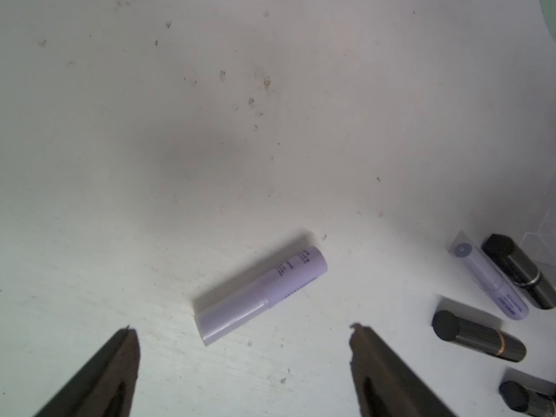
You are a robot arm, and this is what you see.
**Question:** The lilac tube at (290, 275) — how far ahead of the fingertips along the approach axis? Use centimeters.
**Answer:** Estimated 6.2 centimetres.

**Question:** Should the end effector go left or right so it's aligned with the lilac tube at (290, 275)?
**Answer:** Hmm, right.

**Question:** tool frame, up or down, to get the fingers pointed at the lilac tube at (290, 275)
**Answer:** It's down in the gripper's frame.

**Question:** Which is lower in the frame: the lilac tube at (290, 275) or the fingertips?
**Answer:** The fingertips are lower in the frame.

